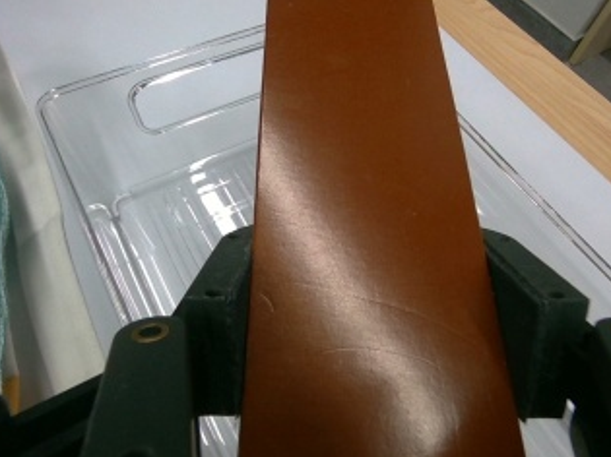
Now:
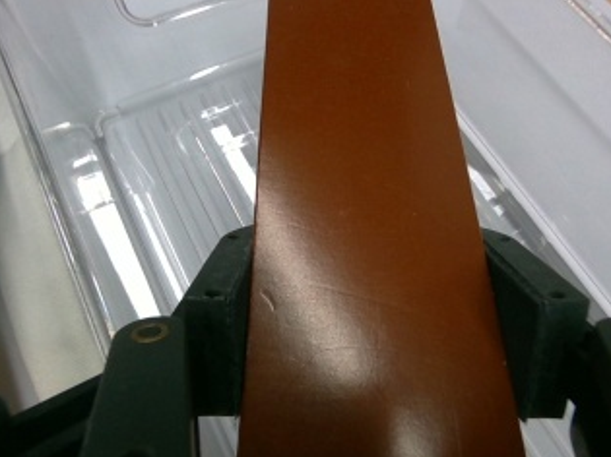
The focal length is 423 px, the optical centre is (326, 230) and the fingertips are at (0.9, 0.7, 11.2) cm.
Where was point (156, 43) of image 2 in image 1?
[163, 144]
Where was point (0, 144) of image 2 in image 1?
[36, 223]
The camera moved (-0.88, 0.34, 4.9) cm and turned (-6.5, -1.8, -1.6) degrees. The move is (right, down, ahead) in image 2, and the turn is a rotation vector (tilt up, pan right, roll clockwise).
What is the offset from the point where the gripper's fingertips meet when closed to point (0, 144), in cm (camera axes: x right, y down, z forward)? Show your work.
Match in image 1: (36, 223)
Lens distortion: small
With the camera's turn undone = (36, 223) rotated by (6.5, 1.8, 1.6) degrees = (54, 167)
Parallax in x = 54 − 0 = 54 px
Pixels from centre = 54 − 326 = -272 px
Depth = (focal length × move right − pixels from centre × move ahead) / parallax = (423 × (-0.88) − (-272) × 4.9) / 54 = (-372.24 − (-1332.8)) / 54 = 960.56 / 54 = 17.8 cm
Right of the camera ≈ -13.9 cm
Down from the camera ≈ -3.6 cm
Offset = (right, down, depth) − fingertips = (-13.9, -3.6, 17.8) − (0.9, 0.7, 11.2) = (-14.8, -4.3, 6.6) cm
Between the fingers? no
